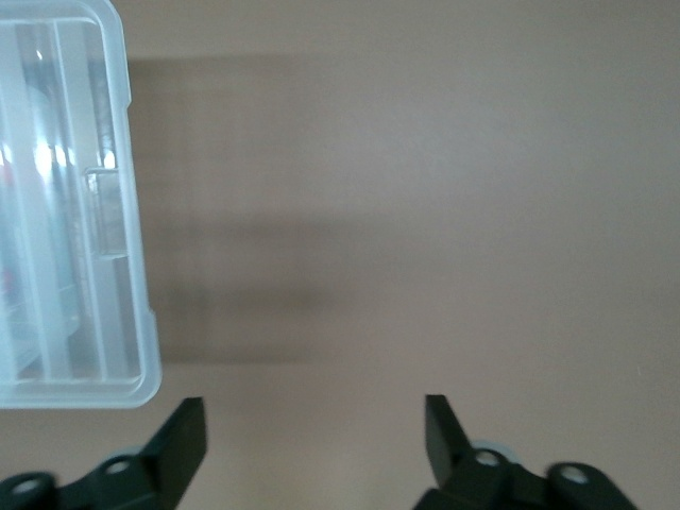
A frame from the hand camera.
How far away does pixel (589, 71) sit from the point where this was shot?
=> That's 0.494 m.
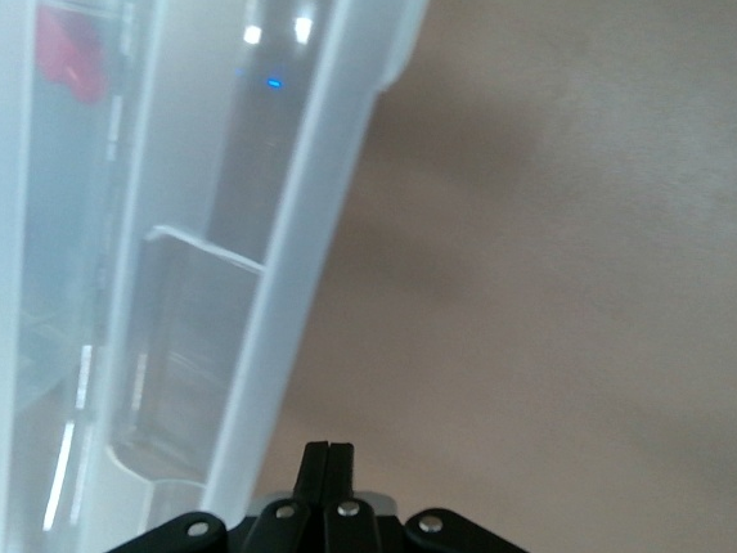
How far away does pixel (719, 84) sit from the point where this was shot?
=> That's 0.229 m.
